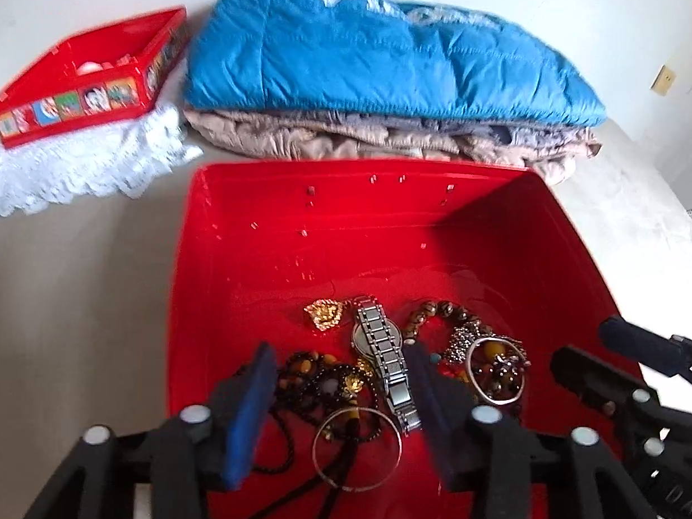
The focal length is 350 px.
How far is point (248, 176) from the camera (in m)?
0.200
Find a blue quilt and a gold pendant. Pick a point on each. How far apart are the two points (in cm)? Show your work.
Blue quilt: at (303, 43), depth ≈ 25.3 cm
Gold pendant: at (325, 312), depth ≈ 21.4 cm
Offset in the image plane ≈ 22.3 cm
Depth offset = 25.3 - 21.4 = 3.9 cm
Distance = sqrt(offset in the image plane^2 + depth offset^2) = sqrt(22.3^2 + 3.9^2) = 22.6 cm
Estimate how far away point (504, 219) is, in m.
0.263
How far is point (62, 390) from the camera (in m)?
0.157
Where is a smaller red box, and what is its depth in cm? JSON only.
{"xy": [125, 46], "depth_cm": 38.9}
